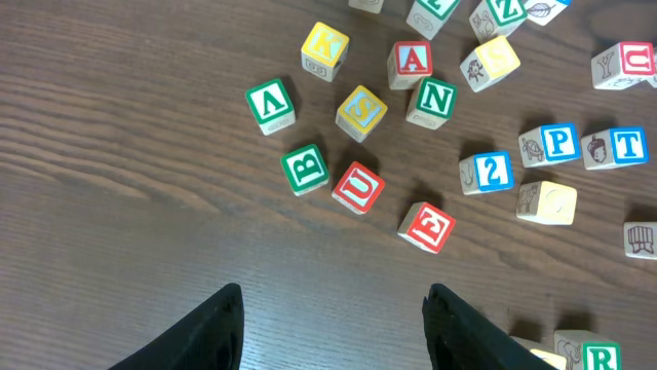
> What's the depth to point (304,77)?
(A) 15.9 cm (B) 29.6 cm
(B) 29.6 cm
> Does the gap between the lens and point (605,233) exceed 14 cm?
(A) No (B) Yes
(B) Yes
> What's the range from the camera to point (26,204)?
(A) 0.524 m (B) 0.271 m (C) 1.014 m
(B) 0.271 m
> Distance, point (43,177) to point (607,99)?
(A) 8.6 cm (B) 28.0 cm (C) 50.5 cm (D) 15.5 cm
(C) 50.5 cm
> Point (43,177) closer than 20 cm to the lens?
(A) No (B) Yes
(A) No
